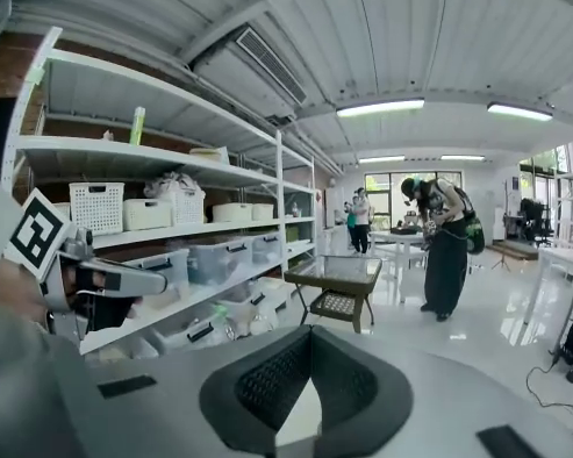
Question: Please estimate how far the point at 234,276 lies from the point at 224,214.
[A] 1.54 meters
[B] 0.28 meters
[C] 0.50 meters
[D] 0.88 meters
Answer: C

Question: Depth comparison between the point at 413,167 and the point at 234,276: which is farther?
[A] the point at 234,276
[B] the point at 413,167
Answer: B

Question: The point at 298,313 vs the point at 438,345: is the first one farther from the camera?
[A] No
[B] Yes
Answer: B

